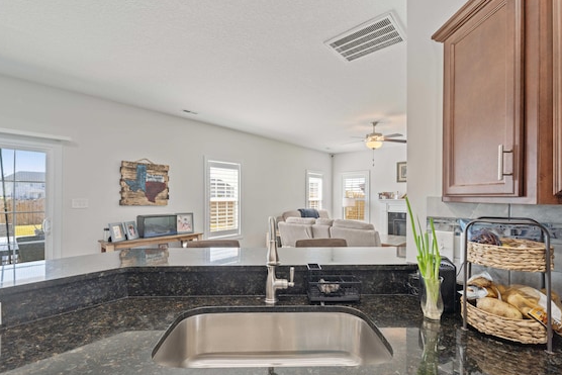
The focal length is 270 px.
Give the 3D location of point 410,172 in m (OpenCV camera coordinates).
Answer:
(0.67, -0.08, 1.43)

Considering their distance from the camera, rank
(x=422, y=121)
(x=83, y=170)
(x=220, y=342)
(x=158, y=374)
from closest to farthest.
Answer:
(x=158, y=374) → (x=220, y=342) → (x=422, y=121) → (x=83, y=170)

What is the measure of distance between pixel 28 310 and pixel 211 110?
11.8 feet

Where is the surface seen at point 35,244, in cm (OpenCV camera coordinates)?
(-285, 66, 315)

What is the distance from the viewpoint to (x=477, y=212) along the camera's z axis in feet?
3.94

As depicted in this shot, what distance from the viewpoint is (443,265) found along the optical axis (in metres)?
1.16

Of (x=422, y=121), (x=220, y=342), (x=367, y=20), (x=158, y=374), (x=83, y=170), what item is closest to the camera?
(x=158, y=374)

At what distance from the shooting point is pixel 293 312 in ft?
3.74

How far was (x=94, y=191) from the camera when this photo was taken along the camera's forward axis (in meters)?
3.60

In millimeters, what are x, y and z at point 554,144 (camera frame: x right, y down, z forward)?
(762, -120, 777)

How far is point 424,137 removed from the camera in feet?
4.56

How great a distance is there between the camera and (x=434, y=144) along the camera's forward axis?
136cm

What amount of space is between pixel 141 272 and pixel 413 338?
1.17 meters

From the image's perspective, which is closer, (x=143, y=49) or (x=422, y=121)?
(x=422, y=121)

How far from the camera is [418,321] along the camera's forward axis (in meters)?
1.03

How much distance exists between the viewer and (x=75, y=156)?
3.45m

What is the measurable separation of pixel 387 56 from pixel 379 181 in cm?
497

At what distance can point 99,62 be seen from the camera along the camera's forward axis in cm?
270

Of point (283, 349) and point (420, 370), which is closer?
point (420, 370)

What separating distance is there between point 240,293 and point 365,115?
383cm

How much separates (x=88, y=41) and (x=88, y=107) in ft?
5.07

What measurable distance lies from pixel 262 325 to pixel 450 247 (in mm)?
929
